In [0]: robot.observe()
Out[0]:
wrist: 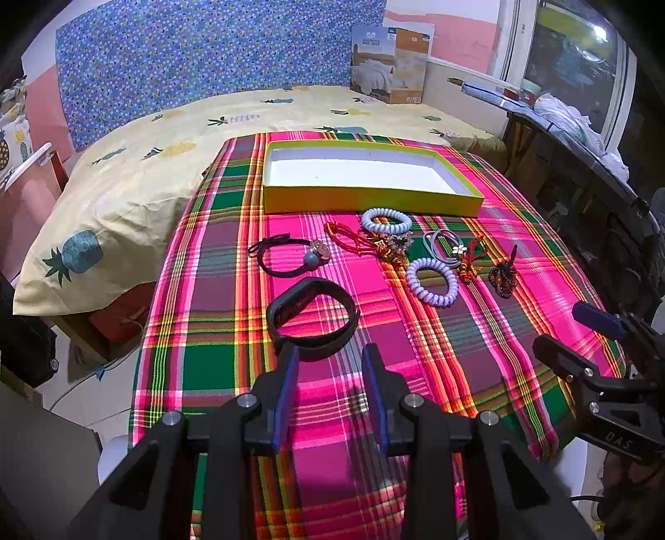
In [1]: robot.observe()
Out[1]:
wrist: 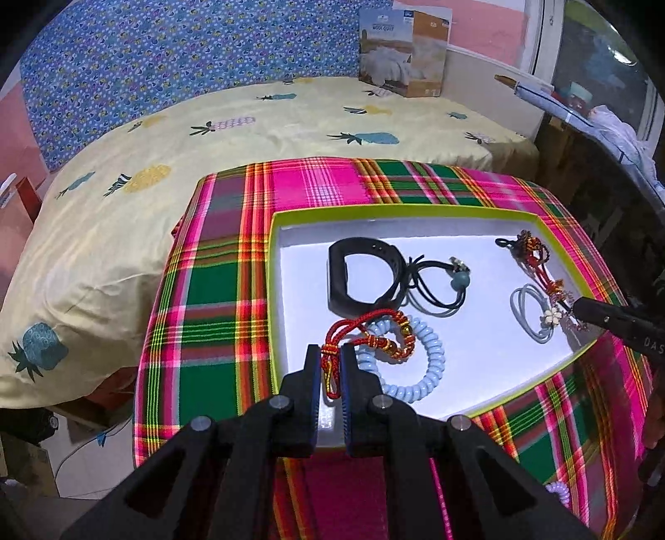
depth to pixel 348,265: 7.3 inches
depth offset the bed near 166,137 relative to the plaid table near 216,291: 15.3 inches
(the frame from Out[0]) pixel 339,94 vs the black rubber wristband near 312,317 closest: the black rubber wristband near 312,317
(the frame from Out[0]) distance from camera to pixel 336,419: 5.5 inches
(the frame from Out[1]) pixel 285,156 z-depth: 17.2 inches
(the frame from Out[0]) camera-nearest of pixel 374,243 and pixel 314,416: pixel 314,416
